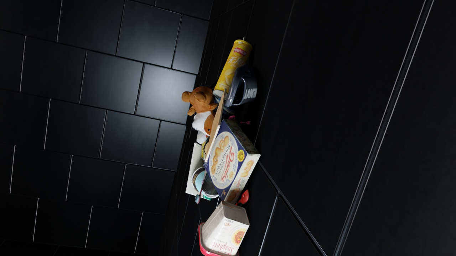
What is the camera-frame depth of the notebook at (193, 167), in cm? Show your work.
Edge pixels: (200, 145), (191, 195)
True size parallel to the image plane ≈ 21.3 cm
Size in pixels = √((200 - 191)² + (195 - 145)²) = 51 px
Focal length ≈ 330 px
Depth = focal length · true size / size in pixels = 330 · 21.3 / 51 = 137.8 cm
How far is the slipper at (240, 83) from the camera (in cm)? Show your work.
Edge pixels: (246, 64), (231, 106)
True size parallel to the image plane ≈ 14.3 cm
Size in pixels = √((246 - 231)² + (106 - 64)²) = 45 px
Depth = focal length · true size / size in pixels = 330 · 14.3 / 45 = 104.9 cm
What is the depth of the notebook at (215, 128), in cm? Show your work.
Edge pixels: (226, 96), (204, 159)
True size parallel to the image plane ≈ 20.9 cm
Size in pixels = √((226 - 204)² + (159 - 96)²) = 67 px
Depth = focal length · true size / size in pixels = 330 · 20.9 / 67 = 102.9 cm
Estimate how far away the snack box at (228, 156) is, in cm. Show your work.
Edge pixels: (224, 119), (234, 203)
True size parallel to the image plane ≈ 24.9 cm
Size in pixels = √((234 - 224)² + (203 - 119)²) = 85 px
Depth = focal length · true size / size in pixels = 330 · 24.9 / 85 = 96.7 cm
